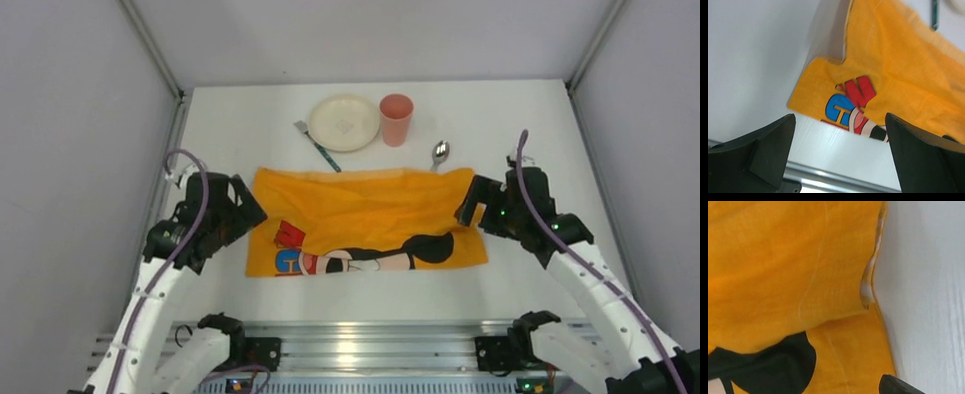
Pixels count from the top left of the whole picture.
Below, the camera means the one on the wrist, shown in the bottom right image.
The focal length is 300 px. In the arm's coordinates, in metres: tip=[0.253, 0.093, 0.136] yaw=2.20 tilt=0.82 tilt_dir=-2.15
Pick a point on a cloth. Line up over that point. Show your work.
Cloth: at (723, 284)
Spot straight below the gripper: (841, 346)
Offset right in the image ≈ -0.120 m
Offset up in the image ≈ 0.055 m
Image right, in the arm's axes = (cos(yaw), sin(yaw)) = (cos(2.20), sin(2.20)) = (-0.589, 0.808)
Image up, in the arm's axes = (-sin(yaw), cos(yaw)) = (-0.808, -0.589)
Move = offset right * image right + offset up * image up = -0.120 * (-0.589, 0.808) + 0.055 * (-0.808, -0.589) = (0.026, -0.129) m
Goal = tip + move = (0.253, 0.093) + (0.026, -0.129) = (0.279, -0.036) m
Length of the move = sqrt(0.026^2 + (-0.129)^2) = 0.132 m
Lined up before moving (within 0.02 m)? 0.132 >= 0.02, so no
